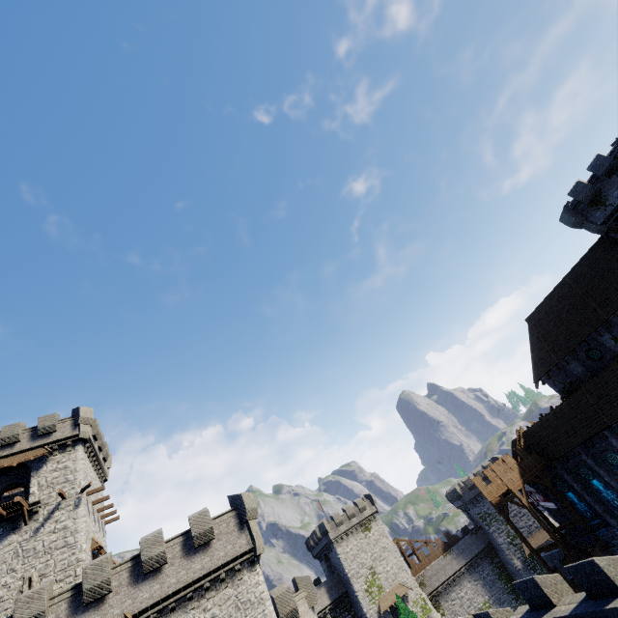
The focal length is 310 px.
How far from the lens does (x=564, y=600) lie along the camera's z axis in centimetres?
1175

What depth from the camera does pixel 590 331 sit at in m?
28.2

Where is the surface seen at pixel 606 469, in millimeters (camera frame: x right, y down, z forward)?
(25789, 13918, 26750)

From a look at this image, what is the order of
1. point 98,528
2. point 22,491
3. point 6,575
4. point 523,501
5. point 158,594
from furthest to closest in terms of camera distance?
point 22,491, point 98,528, point 523,501, point 6,575, point 158,594

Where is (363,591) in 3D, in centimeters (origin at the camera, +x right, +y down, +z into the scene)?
(818, 4233, 4631)

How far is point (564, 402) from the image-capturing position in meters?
30.0

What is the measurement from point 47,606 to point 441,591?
56668mm

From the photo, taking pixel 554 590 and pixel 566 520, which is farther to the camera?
pixel 566 520

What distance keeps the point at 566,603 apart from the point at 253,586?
56.3 ft

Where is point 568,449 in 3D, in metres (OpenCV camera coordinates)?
(24.01, 13.01, 28.61)

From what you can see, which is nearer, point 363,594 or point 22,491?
point 22,491

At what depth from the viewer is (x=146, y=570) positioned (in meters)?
18.9

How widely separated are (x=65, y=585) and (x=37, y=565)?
2650 millimetres

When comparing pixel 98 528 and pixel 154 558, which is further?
pixel 98 528

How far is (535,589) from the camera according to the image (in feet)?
40.2

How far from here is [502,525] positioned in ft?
175

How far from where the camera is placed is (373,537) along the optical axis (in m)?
51.9

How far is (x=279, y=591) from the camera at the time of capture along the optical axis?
2300 cm

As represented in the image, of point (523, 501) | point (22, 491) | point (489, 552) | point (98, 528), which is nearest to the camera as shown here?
point (523, 501)

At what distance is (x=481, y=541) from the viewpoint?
2119 inches

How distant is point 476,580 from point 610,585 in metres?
56.8

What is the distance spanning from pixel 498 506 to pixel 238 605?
77.7 feet

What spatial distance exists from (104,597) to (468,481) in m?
58.9
